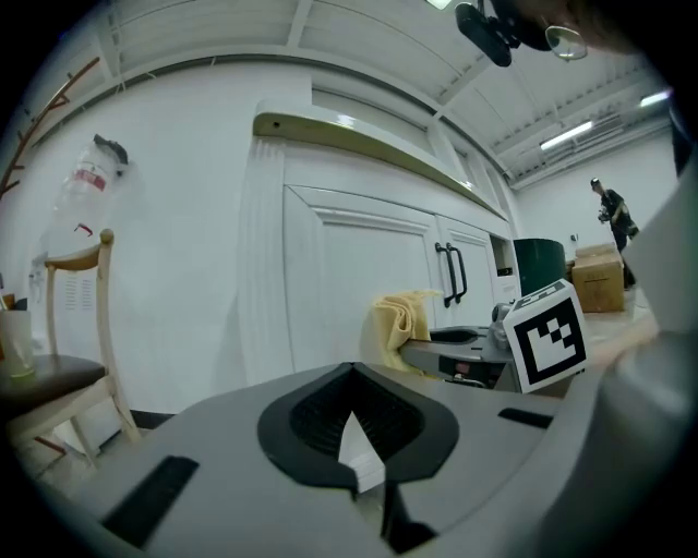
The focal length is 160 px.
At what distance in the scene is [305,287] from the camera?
0.179 metres

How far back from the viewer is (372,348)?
20.6 cm

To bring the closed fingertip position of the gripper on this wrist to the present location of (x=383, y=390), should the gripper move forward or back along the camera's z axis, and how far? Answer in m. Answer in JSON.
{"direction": "back", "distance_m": 0.037}

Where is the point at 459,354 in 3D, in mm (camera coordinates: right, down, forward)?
(105, 71, 131)

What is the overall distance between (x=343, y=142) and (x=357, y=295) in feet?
0.791

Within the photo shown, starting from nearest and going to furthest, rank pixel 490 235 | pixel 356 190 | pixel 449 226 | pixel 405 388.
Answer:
pixel 405 388 → pixel 356 190 → pixel 449 226 → pixel 490 235

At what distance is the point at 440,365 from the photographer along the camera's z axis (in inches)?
5.64

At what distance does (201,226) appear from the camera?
0.142 metres

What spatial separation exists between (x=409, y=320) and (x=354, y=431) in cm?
16.8

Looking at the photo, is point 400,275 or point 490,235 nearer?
point 400,275

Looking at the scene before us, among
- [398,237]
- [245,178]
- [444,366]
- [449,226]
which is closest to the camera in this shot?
[444,366]

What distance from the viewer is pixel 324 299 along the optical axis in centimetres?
18.7

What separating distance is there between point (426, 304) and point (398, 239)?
119 mm

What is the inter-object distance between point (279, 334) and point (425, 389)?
143mm

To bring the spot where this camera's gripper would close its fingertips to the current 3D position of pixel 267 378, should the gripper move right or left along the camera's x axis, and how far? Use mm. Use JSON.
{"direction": "left", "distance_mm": 93}

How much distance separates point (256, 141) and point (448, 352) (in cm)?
35.3

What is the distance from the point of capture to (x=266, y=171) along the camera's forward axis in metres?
0.174

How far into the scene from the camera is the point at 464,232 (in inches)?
13.65

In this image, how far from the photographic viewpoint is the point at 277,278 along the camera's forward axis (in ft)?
0.548

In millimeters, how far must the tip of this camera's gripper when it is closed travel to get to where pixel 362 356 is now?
100

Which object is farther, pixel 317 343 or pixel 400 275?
pixel 400 275

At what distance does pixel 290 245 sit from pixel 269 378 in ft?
0.480

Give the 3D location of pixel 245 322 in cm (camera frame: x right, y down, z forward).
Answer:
(-10.4, 4.3, 14.6)

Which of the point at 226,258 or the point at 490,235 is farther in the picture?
the point at 490,235

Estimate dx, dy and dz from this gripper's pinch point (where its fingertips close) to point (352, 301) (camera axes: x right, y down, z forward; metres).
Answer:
(-0.004, -0.026, 0.093)

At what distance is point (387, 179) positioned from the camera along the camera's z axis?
261 mm

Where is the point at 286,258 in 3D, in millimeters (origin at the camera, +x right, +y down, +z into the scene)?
(-69, -23, 173)
